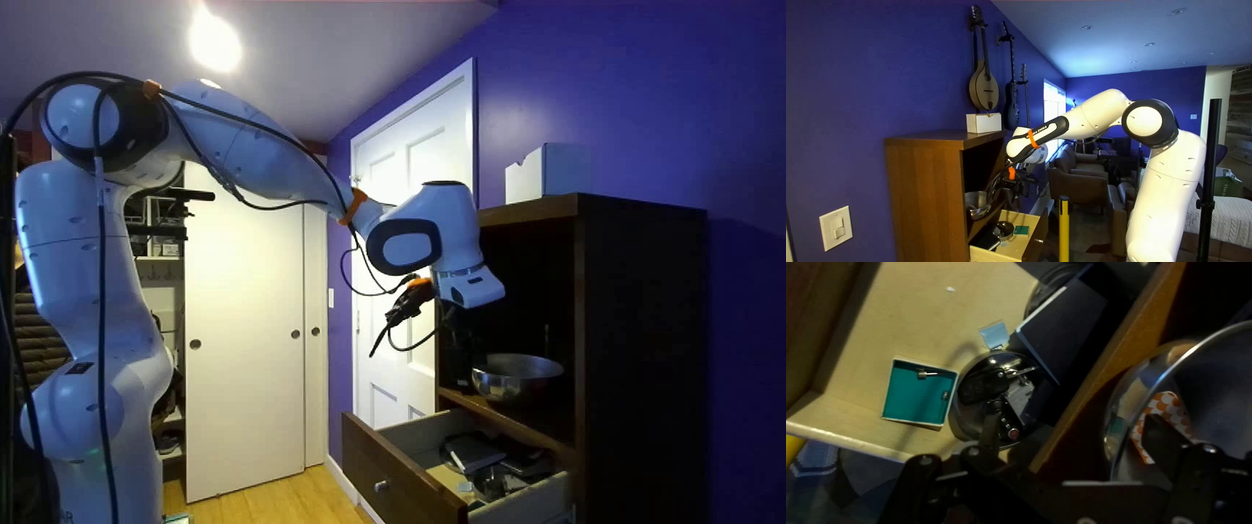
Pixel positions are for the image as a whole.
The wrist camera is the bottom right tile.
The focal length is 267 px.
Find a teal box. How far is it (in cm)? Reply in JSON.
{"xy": [916, 395], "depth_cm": 31.4}
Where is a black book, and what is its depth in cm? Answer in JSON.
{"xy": [1063, 331], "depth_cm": 31.9}
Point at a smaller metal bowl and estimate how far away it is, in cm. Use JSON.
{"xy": [961, 423], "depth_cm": 34.7}
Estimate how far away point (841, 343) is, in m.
0.277
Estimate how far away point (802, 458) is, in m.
1.354
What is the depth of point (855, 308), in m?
0.270
